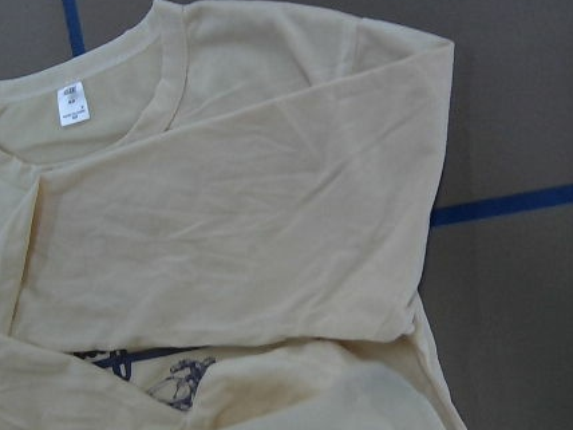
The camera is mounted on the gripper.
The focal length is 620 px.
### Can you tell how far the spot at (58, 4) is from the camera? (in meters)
~0.42m

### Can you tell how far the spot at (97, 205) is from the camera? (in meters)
~0.42m

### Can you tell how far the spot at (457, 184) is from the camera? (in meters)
~0.34m

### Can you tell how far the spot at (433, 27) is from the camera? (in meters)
~0.34m

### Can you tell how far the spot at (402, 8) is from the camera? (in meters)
~0.34m

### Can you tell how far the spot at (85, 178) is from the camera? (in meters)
~0.42m

